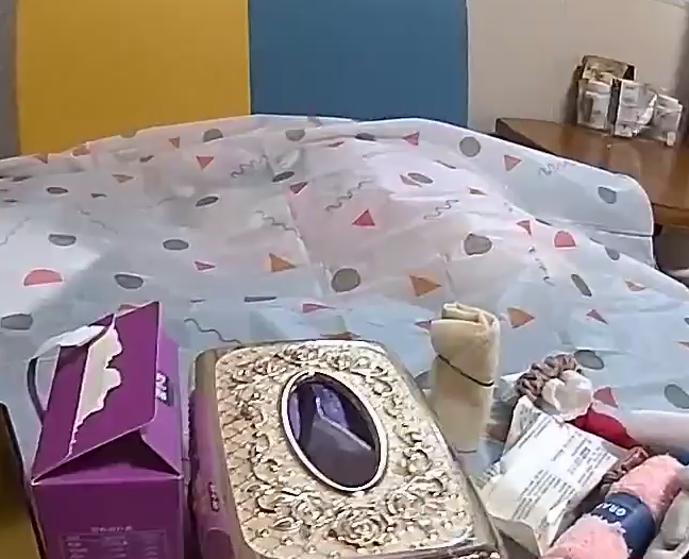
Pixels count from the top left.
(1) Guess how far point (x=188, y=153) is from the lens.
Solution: Roughly 92.7 centimeters from the viewpoint.
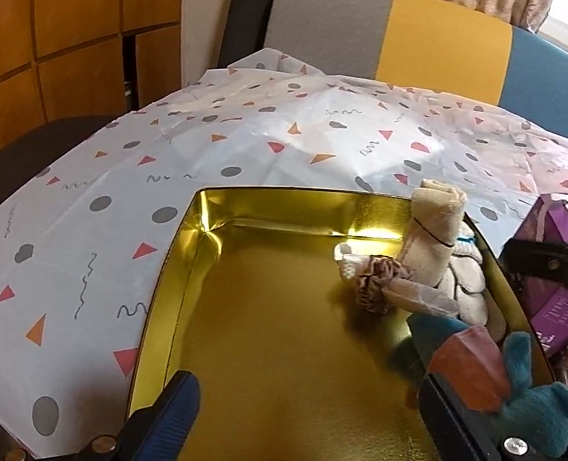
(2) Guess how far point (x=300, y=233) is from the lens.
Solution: Roughly 35.3 centimeters from the viewpoint.
